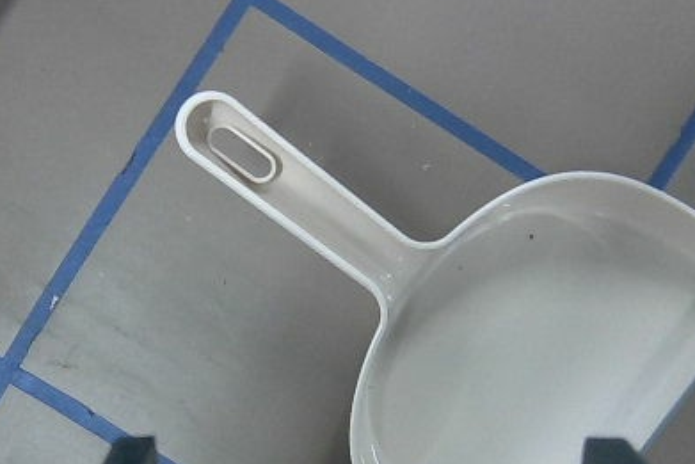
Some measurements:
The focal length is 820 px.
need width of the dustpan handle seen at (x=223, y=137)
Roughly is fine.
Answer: Maybe 4 centimetres.
